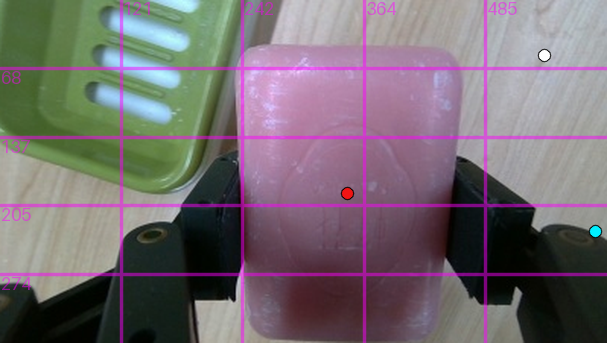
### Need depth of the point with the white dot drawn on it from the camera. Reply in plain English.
15.1 centimetres, roughly.

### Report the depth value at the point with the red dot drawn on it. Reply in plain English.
About 6.6 centimetres.

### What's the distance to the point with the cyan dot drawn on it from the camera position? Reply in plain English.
That's 16.7 centimetres.

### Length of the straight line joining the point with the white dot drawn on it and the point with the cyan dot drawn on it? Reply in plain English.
It's about 9.4 centimetres.

